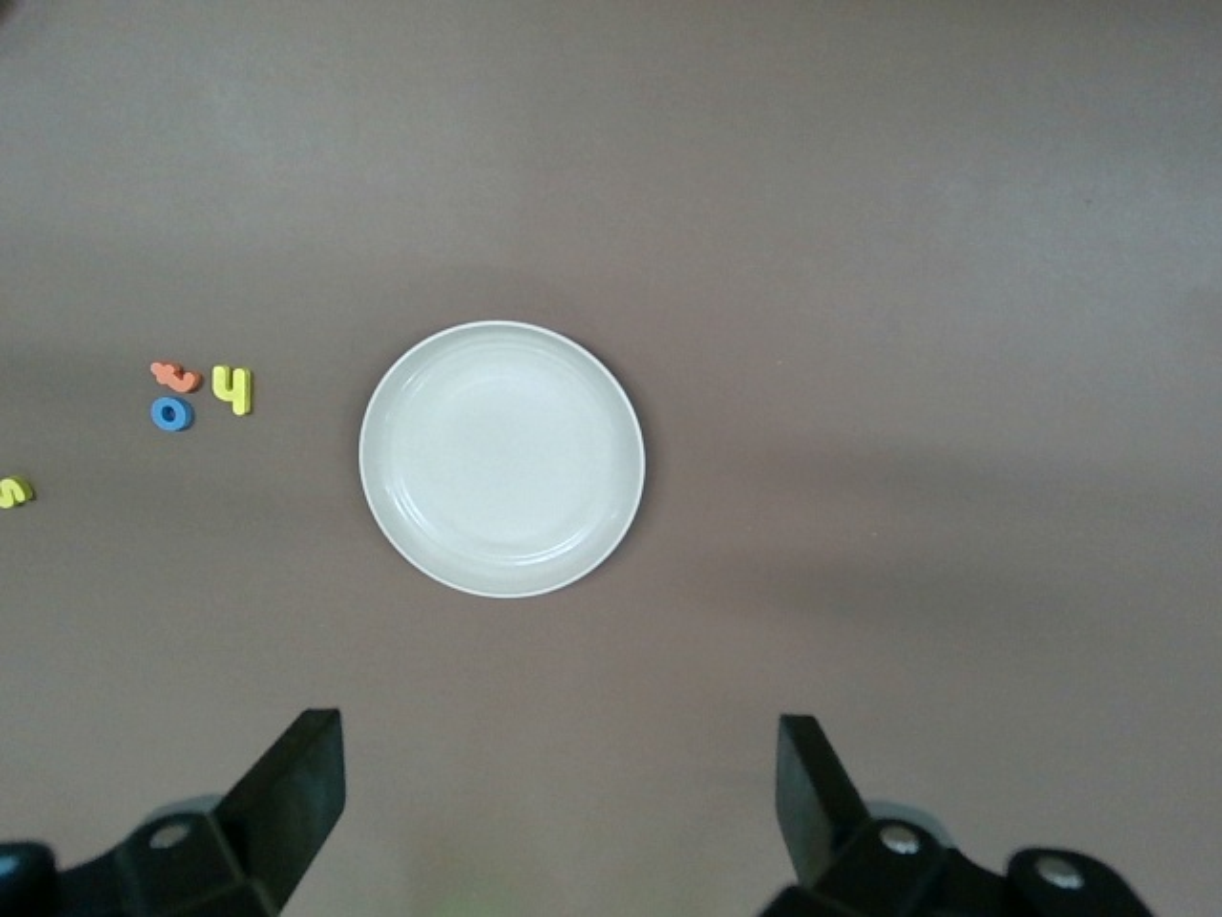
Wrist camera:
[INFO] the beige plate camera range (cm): 53.4
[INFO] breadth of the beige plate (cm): 20.1
